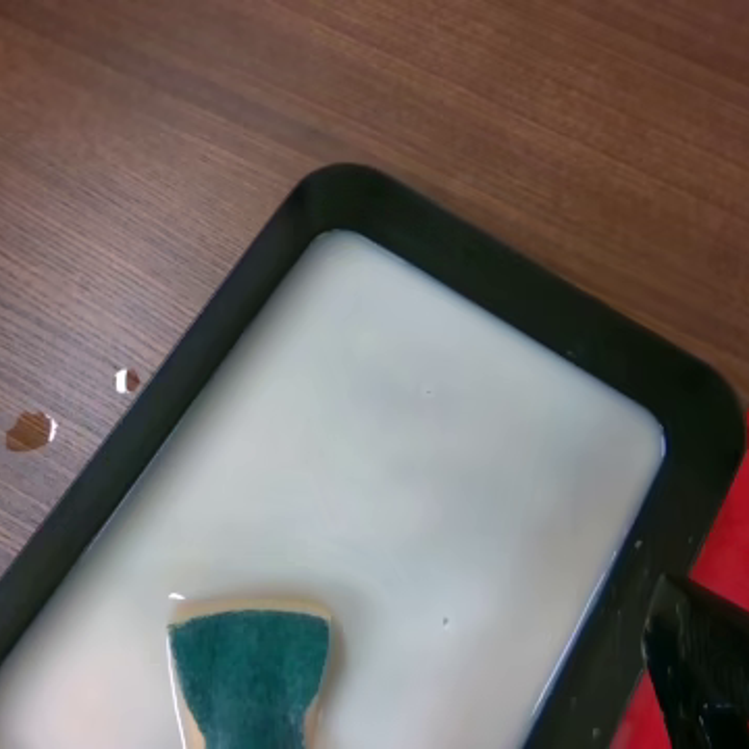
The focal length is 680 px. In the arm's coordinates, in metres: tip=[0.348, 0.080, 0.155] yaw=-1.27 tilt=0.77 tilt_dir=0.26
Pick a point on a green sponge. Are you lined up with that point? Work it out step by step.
Green sponge: pixel (252, 670)
Where the gripper would land, going straight down: (292, 601)
Error right in the image ~ -0.013 m
Error up in the image ~ -0.023 m
Image right, in the arm's axes = (cos(yaw), sin(yaw)) = (cos(-1.27), sin(-1.27)) = (0.296, -0.955)
Image up, in the arm's axes = (-sin(yaw), cos(yaw)) = (0.955, 0.296)
Move = error right * image right + error up * image up = -0.013 * (0.296, -0.955) + (-0.023) * (0.955, 0.296) = (-0.026, 0.006) m
Goal = tip + move = (0.348, 0.080) + (-0.026, 0.006) = (0.322, 0.086) m
Distance to move = sqrt((-0.026)**2 + 0.006**2) = 0.027 m
Lined up (within 0.02 m)? 0.027 >= 0.02, so no
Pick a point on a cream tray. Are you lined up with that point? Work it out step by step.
Cream tray: pixel (477, 240)
Where the gripper would land, going straight down: (292, 601)
Error right in the image ~ 0.068 m
Error up in the image ~ 0.131 m
Image right, in the arm's axes = (cos(yaw), sin(yaw)) = (cos(-1.27), sin(-1.27)) = (0.296, -0.955)
Image up, in the arm's axes = (-sin(yaw), cos(yaw)) = (0.955, 0.296)
Move = error right * image right + error up * image up = 0.068 * (0.296, -0.955) + 0.131 * (0.955, 0.296) = (0.145, -0.026) m
Goal = tip + move = (0.348, 0.080) + (0.145, -0.026) = (0.493, 0.054) m
Distance to move = sqrt(0.145**2 + (-0.026)**2) = 0.147 m
Lined up (within 0.02 m)? 0.147 >= 0.02, so no
